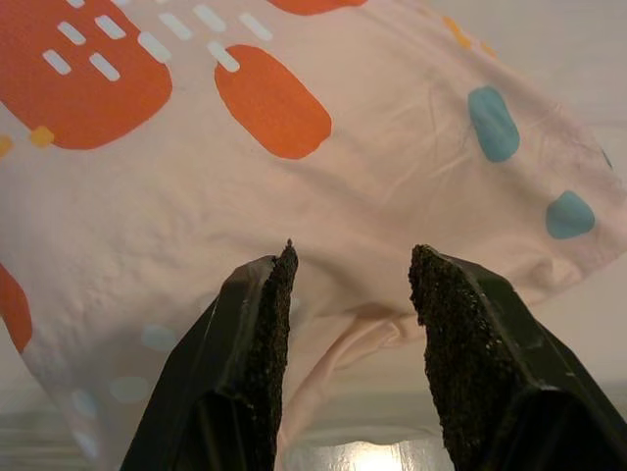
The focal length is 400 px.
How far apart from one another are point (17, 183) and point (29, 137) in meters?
0.019

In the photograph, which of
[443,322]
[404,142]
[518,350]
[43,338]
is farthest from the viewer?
[404,142]

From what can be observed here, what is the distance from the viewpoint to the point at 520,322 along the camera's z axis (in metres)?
0.069

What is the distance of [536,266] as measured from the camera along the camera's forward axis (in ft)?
0.995

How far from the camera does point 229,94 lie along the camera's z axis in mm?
176

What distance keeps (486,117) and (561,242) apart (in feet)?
0.423

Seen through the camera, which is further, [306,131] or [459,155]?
[459,155]

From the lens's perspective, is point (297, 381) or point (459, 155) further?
point (297, 381)

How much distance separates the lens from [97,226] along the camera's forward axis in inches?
6.05

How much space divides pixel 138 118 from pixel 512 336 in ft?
0.520

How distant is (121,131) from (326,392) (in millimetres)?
220

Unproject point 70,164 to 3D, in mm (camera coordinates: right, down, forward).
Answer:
(-97, -27, 157)

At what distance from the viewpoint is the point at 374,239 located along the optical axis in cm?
20.4

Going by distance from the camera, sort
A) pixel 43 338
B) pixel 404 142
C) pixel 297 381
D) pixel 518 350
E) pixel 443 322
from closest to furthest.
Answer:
1. pixel 518 350
2. pixel 443 322
3. pixel 43 338
4. pixel 404 142
5. pixel 297 381

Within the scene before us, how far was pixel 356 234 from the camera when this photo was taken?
7.72 inches

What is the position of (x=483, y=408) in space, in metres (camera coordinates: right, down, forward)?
(0.029, 0.031, 0.069)

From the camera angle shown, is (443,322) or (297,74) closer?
(443,322)

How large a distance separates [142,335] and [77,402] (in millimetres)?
45

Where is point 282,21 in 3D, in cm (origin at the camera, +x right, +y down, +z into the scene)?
(-1.5, -10.2, 19.2)

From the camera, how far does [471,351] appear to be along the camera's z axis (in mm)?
73

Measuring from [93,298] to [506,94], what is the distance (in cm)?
25.3

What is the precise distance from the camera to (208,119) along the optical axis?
0.559 feet

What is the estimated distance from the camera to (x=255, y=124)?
176 millimetres
